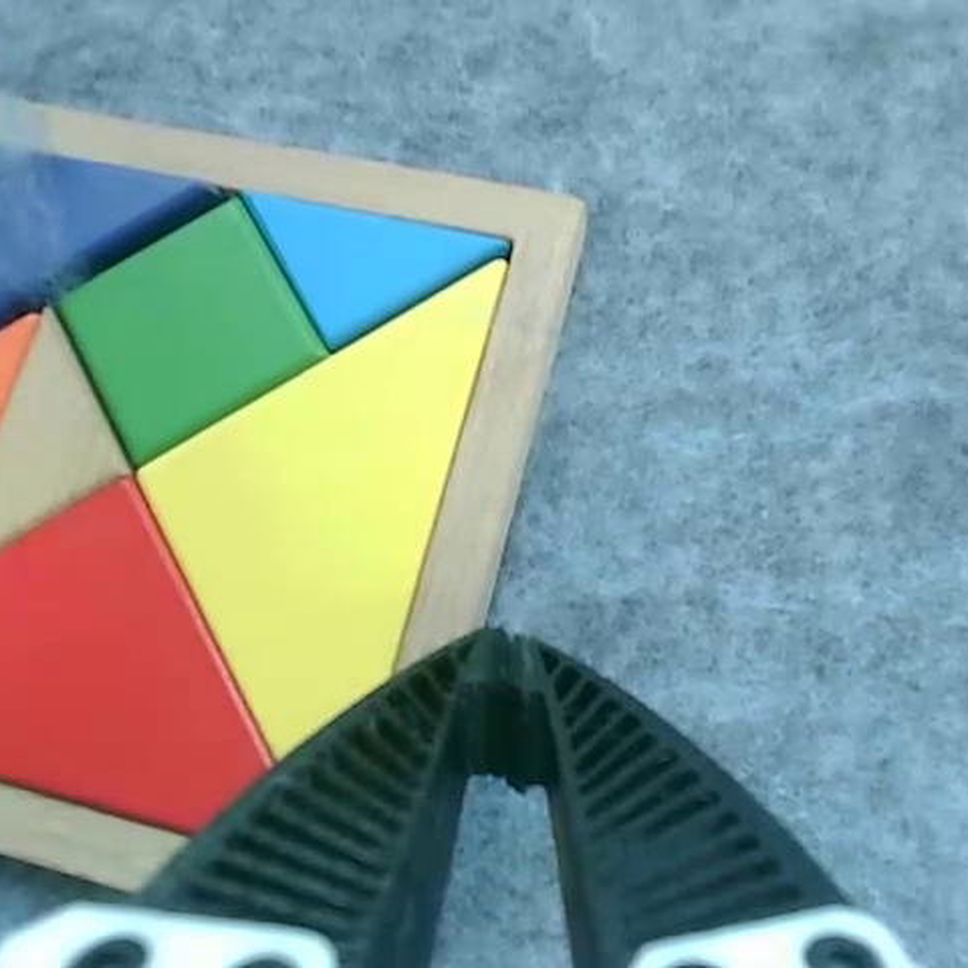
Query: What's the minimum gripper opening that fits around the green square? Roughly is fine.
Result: 3 centimeters
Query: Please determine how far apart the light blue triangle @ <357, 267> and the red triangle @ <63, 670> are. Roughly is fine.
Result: 8 centimeters
